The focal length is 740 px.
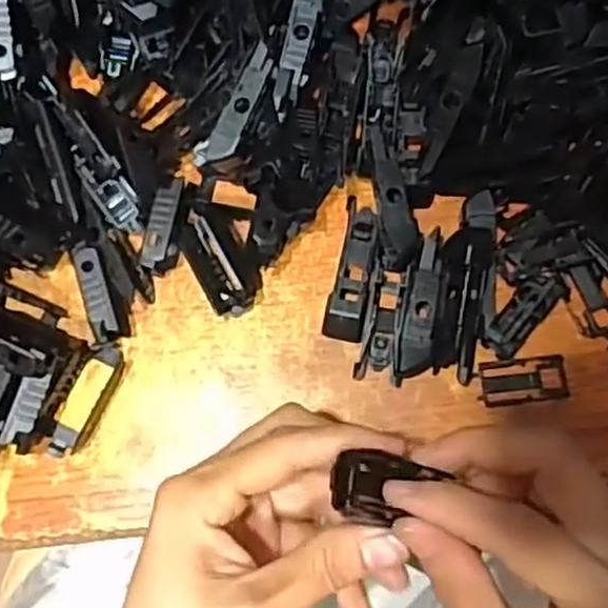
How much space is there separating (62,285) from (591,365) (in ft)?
0.825

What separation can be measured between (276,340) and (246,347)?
0.046 feet

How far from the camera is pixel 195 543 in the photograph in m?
0.247

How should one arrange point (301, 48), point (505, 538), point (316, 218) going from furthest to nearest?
point (316, 218)
point (301, 48)
point (505, 538)

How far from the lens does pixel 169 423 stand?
345 mm

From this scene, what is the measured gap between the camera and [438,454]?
255mm

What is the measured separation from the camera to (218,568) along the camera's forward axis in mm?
248

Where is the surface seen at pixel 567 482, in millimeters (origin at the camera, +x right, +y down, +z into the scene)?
(82, 55, 235)

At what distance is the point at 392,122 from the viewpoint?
352mm

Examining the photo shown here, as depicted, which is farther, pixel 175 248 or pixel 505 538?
pixel 175 248

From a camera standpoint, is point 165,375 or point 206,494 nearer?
point 206,494

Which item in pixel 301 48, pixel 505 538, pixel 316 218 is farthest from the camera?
pixel 316 218

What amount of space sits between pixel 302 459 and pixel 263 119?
16.6 centimetres

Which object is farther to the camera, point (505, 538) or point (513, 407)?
point (513, 407)

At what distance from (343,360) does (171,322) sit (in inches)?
3.27

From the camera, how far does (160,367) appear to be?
1.151 ft

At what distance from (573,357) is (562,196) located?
74 millimetres

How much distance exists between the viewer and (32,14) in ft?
1.120

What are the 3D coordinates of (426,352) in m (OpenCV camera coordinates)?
(0.054, 0.021, 0.330)

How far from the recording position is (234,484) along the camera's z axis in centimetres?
25.3

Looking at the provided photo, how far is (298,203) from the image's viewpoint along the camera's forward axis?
1.093 ft

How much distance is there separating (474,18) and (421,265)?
119 mm

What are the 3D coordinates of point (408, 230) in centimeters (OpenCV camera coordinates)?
(4.7, -3.3, 33.0)
